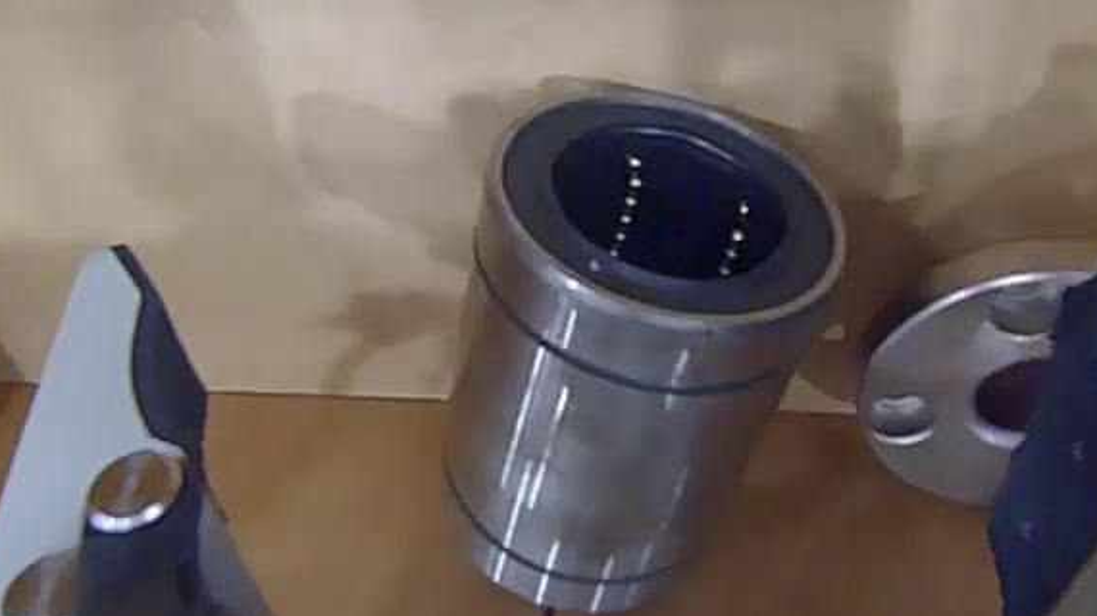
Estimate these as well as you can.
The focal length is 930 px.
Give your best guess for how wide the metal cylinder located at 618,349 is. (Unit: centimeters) My estimate is 4.4 centimeters.
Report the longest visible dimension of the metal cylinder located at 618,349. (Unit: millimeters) Roughly 79 millimeters.
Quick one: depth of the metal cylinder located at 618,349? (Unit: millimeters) 113 millimeters from the camera.
